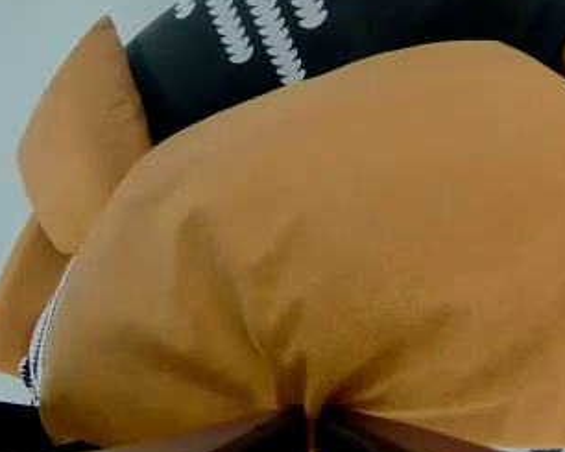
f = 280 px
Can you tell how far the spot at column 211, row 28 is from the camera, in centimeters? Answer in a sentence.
The spot at column 211, row 28 sits 44.6 centimeters from the camera.
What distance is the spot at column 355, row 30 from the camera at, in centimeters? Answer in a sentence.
Relative to the camera, the spot at column 355, row 30 sits at a depth of 39.3 centimeters.
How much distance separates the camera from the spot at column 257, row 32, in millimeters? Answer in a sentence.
The spot at column 257, row 32 sits 432 millimeters from the camera.
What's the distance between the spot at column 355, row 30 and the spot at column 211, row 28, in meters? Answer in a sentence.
distance from the spot at column 355, row 30 to the spot at column 211, row 28 is roughly 0.241 meters
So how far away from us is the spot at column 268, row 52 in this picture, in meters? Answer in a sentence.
The distance between the lens and the spot at column 268, row 52 is 0.450 meters.
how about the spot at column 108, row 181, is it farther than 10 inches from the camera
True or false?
True.
